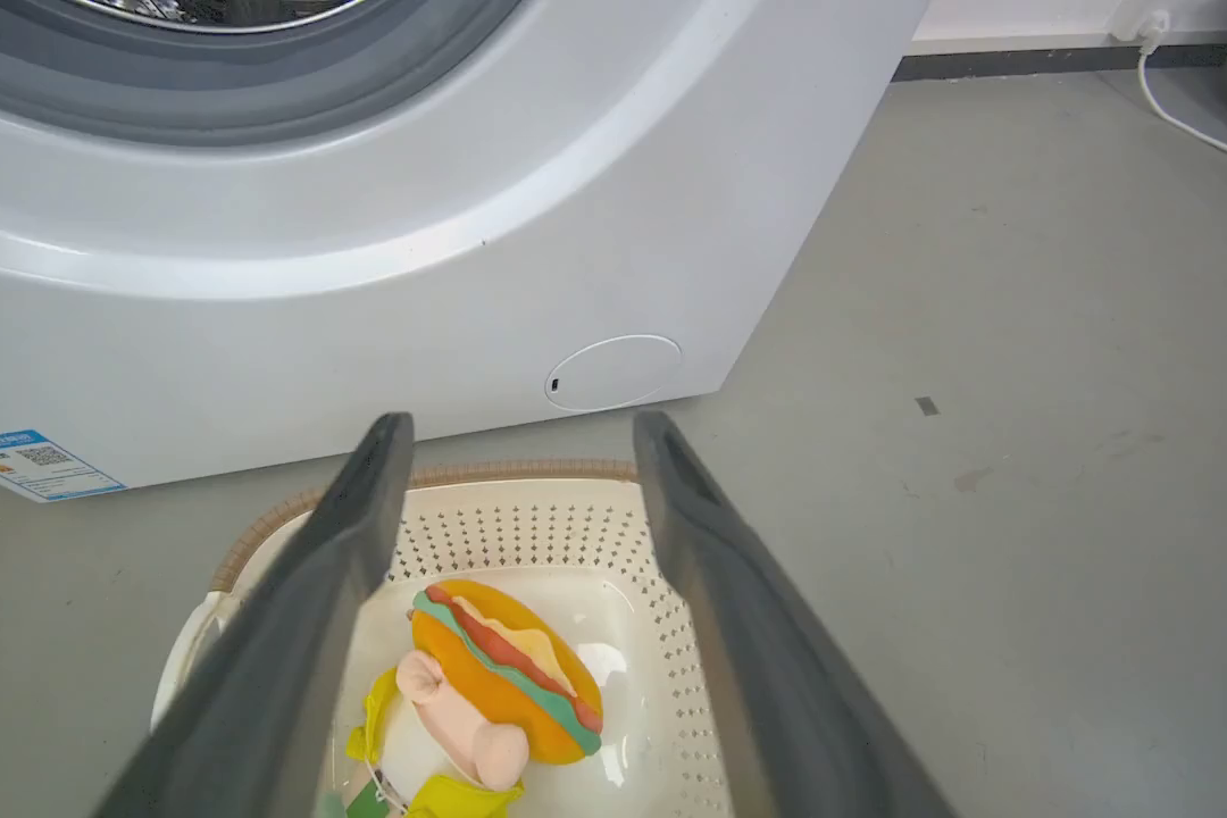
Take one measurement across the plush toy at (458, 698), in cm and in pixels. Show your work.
Real size ≈ 14.7 cm
Opposite edges: (367, 698), (600, 698)
Size in the image = 600 − 367 = 233 px
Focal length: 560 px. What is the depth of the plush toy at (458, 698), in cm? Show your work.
Distance from the camera = focal length × real size / size in the image = 560 × 14.7 / 233 = 35.3 cm
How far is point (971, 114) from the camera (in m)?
0.805
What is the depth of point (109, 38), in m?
0.260
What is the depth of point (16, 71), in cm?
21.2
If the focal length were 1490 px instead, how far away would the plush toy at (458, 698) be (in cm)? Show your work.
Distance from the camera = focal length × real size / size in the image = 1490 × 14.7 / 233 = 94.0 cm
